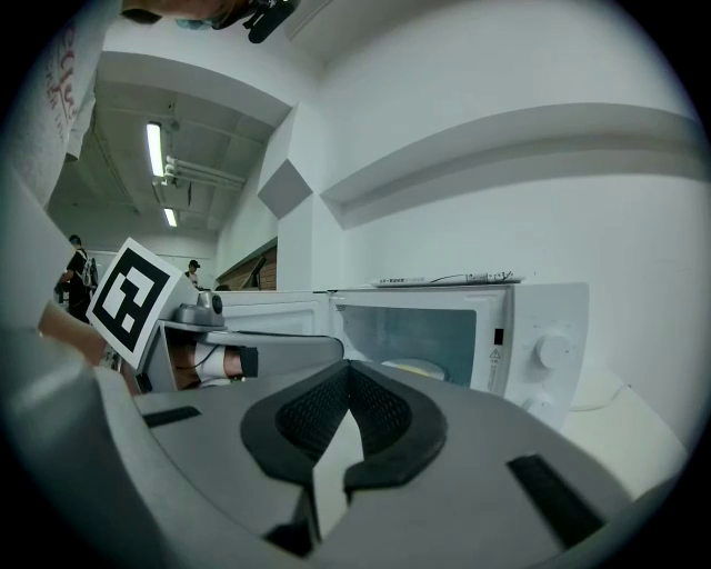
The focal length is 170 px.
viewer distance to the plate at (417, 367): 36.0 cm
lens-to-point (416, 209) distance: 60.2 cm
depth to point (409, 192): 61.9 cm
camera range to point (411, 132): 43.7 cm
greater camera distance (point (396, 426), point (386, 317)): point (386, 317)
camera range to point (450, 332): 44.1 cm
distance from camera to point (423, 138): 41.2 cm
